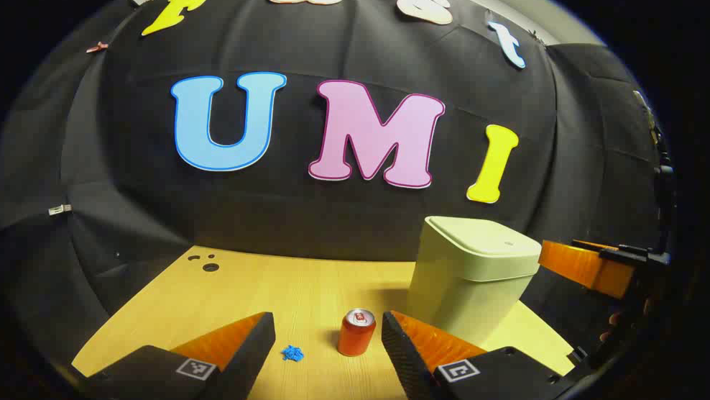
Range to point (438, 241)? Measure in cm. 36.7 centimetres
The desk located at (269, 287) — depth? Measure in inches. 21.5 inches
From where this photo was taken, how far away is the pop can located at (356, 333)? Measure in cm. 33.6 centimetres
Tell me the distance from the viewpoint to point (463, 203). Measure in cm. 68.5 centimetres
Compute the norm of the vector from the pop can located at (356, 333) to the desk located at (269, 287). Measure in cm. 31.8 centimetres
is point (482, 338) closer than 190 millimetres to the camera nope
